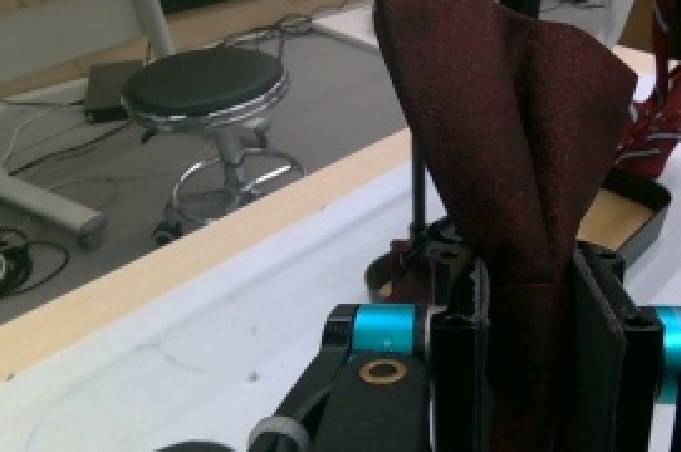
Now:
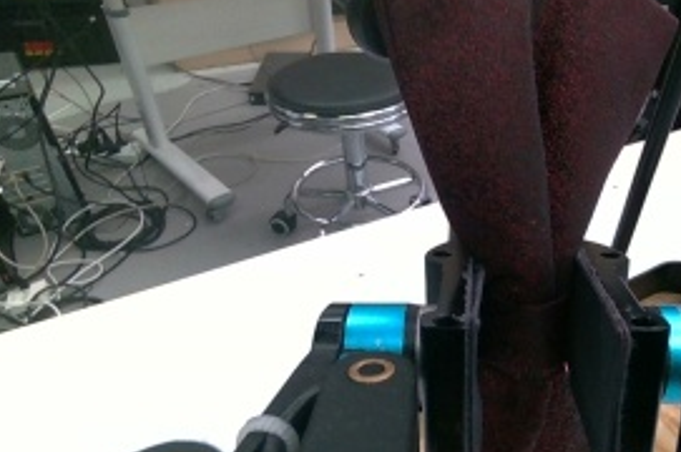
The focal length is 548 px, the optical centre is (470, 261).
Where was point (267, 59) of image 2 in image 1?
[95, 72]
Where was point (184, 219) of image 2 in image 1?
[53, 253]
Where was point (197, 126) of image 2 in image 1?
[35, 155]
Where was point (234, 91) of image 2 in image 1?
[66, 112]
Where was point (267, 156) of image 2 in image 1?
[127, 173]
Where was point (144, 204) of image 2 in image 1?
out of view
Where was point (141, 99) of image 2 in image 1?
out of view
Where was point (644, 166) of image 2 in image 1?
hidden
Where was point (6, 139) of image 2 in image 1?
out of view
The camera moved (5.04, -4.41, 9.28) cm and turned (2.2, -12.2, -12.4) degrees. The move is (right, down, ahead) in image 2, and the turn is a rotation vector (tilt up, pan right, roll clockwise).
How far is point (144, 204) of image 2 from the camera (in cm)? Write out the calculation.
Match in image 1: out of view, so can't triangulate
Depth by eye ≈ 144.5 cm
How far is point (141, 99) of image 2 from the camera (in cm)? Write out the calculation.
Match in image 1: out of view, so can't triangulate
Depth by eye ≈ 146.2 cm
